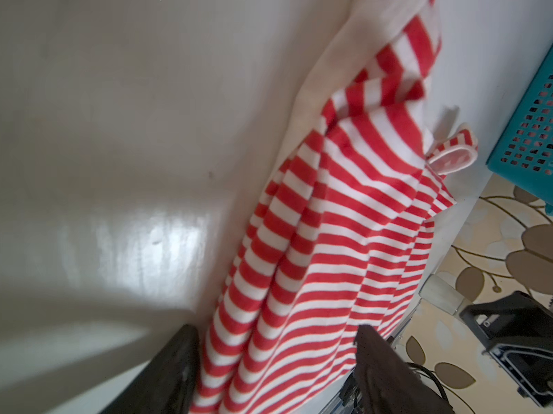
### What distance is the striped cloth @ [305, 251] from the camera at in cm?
8.1

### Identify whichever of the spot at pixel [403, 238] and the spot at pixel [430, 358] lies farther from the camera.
spot at pixel [430, 358]

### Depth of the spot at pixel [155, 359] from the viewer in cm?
7.2

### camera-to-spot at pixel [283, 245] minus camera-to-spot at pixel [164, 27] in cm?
3.0

